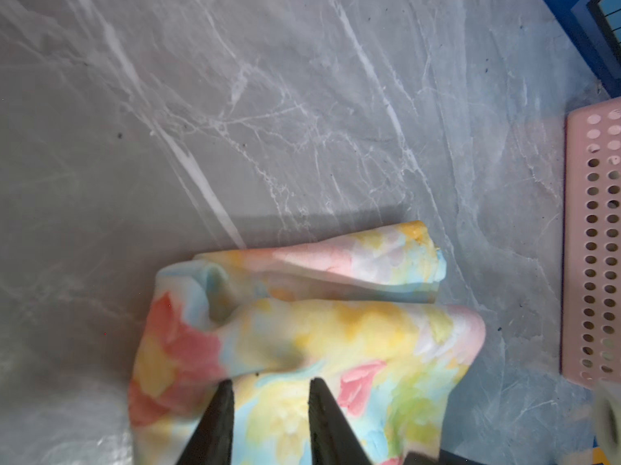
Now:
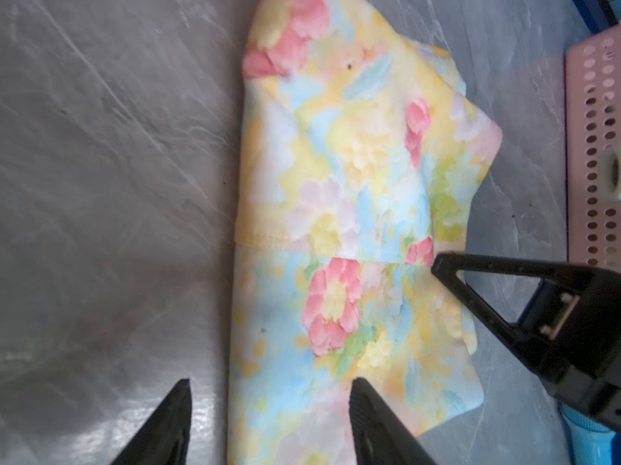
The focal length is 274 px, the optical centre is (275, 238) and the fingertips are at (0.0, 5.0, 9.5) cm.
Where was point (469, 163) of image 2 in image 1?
[444, 367]
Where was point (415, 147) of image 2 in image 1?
[360, 391]
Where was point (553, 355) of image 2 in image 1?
out of view
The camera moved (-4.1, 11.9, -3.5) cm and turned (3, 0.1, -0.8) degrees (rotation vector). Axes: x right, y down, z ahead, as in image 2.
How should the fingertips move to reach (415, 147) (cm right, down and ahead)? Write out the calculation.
In image 1: (360, 391)
Lens distortion: small
Without the rotation = (360, 391) rotated by (-3, -0.1, 0.8) degrees = (360, 412)
Shift in y = 412 − 147 = 265 px
Pixels from centre = 412 − 238 = 174 px
Depth = (focal length × move down − pixels from centre × move ahead) ÷ shift = (274 × 11.9 − 174 × (-3.5)) ÷ 265 = (3260.6 − (-609)) ÷ 265 = 3869.6 ÷ 265 = 14.6 cm
Right of the camera ≈ 7.5 cm
Down from the camera ≈ -4.5 cm
From the fingertips = (right, down, depth) − fingertips = (7.5, -4.5, 14.6) − (0.0, 5.0, 9.5) = (7.5, -9.5, 5.1) cm
Would closing now pinch that exact spot? no
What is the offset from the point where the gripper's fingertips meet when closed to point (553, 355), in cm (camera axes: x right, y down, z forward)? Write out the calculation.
In image 1: out of view, so can't triangulate
Depth by eye ≈ 15.7 cm
Right of the camera ≈ 16.0 cm
Down from the camera ≈ 6.3 cm
From the fingertips = (right, down, depth) − fingertips = (16.0, 6.3, 15.7) − (0.0, 5.0, 9.5) = (16.0, 1.3, 6.2) cm
Would closing now pinch that exact spot? no
